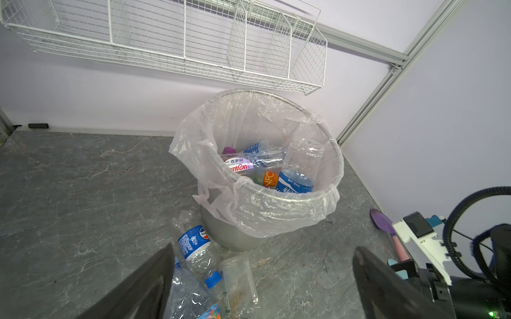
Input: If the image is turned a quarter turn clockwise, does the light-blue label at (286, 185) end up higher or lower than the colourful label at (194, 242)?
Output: lower
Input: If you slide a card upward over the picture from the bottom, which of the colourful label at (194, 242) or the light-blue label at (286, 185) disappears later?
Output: the light-blue label
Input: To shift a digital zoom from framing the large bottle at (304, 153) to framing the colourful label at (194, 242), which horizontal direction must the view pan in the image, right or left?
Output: left
